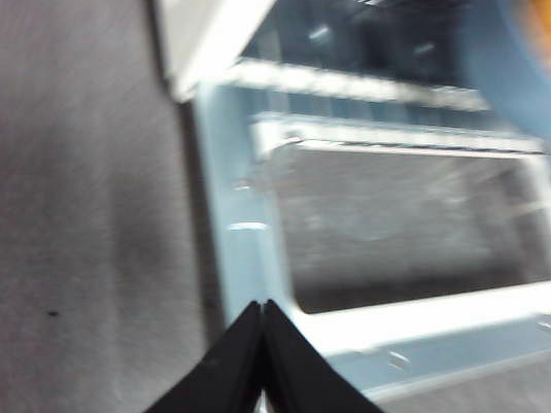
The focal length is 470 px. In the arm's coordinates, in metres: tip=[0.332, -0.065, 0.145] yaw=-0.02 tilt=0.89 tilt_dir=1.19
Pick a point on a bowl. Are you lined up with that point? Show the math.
Bowl: pixel (513, 88)
Spot straight below the gripper: (161, 367)
Gap right in the image ≈ 0.170 m
Gap up in the image ≈ 0.150 m
Image right, in the arm's axes = (cos(yaw), sin(yaw)) = (cos(-0.02), sin(-0.02)) = (1.000, -0.020)
Image up, in the arm's axes = (-sin(yaw), cos(yaw)) = (0.020, 1.000)
Move = gap right × image right + gap up × image up = 0.170 × (1.000, -0.020) + 0.150 × (0.020, 1.000) = (0.173, 0.147) m
Target = tip + move = (0.332, -0.065) + (0.173, 0.147) = (0.505, 0.082) m
Length of the move = √(0.173² + 0.147²) = 0.227 m
Lined up (within 0.02 m)? 0.227 ≥ 0.02, so no
